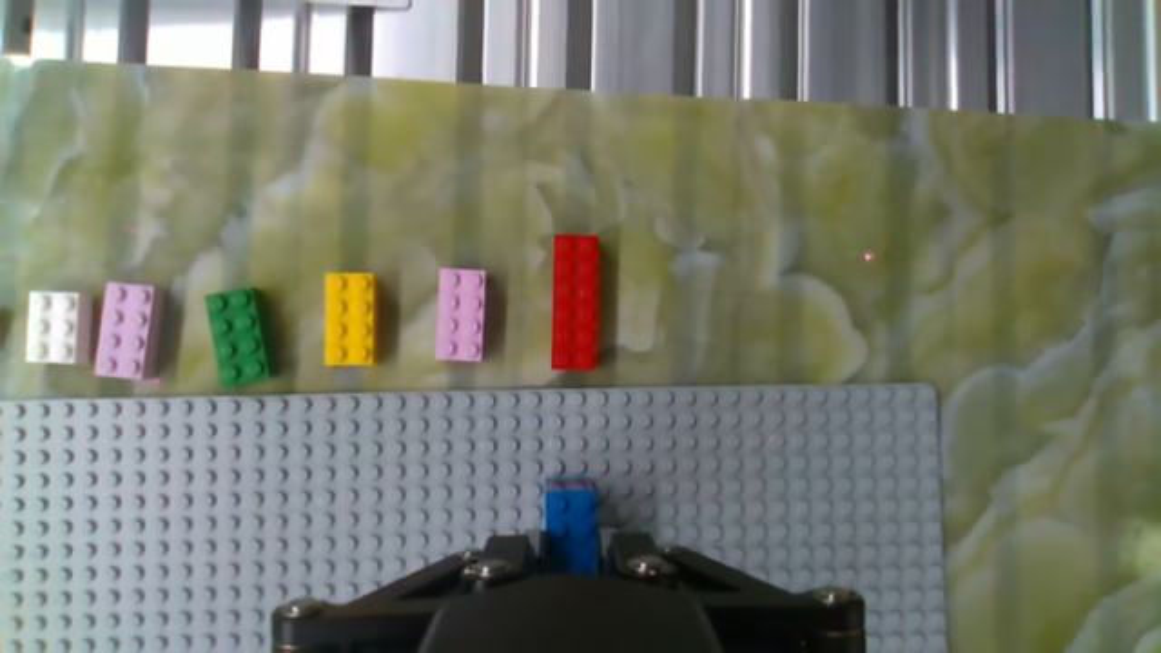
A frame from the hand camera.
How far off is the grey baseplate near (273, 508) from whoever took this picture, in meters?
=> around 0.280 m
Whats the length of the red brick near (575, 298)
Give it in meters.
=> around 0.046 m
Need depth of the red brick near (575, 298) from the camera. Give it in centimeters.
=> around 28.2 cm
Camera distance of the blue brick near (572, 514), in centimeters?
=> around 25.7 cm
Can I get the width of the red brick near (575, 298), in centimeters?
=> around 1.6 cm
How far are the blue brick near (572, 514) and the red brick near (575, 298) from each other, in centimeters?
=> around 7.3 cm
